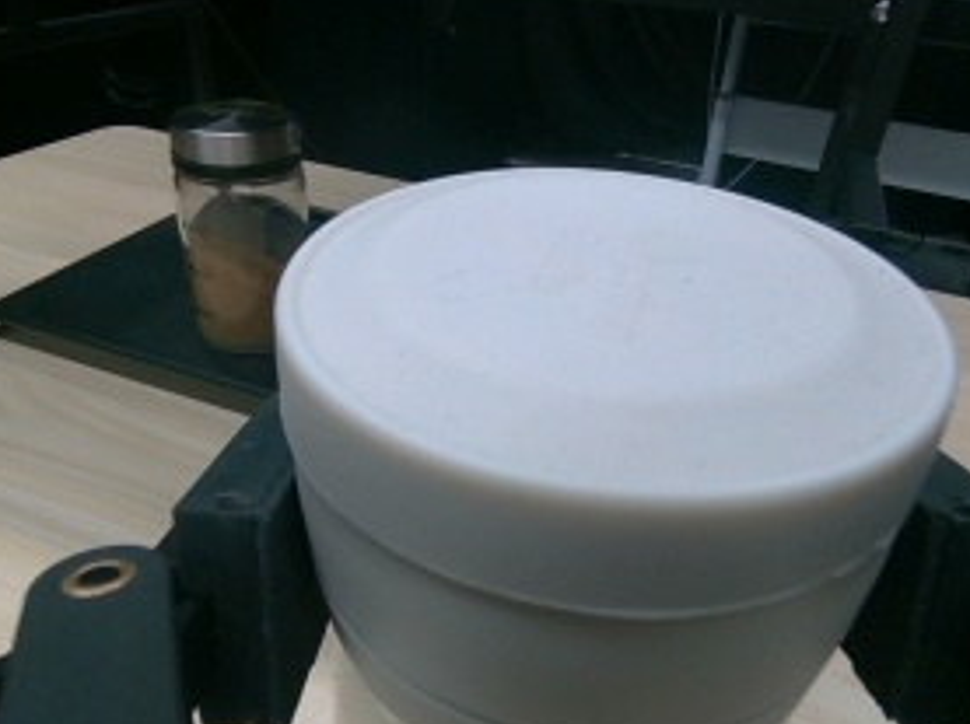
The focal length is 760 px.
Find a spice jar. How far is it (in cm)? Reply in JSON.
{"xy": [236, 138], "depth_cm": 34.5}
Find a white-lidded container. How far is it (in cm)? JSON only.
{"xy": [618, 379], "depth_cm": 6.2}
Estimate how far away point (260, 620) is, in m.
0.072
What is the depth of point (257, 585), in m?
0.071
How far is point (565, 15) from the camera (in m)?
2.306
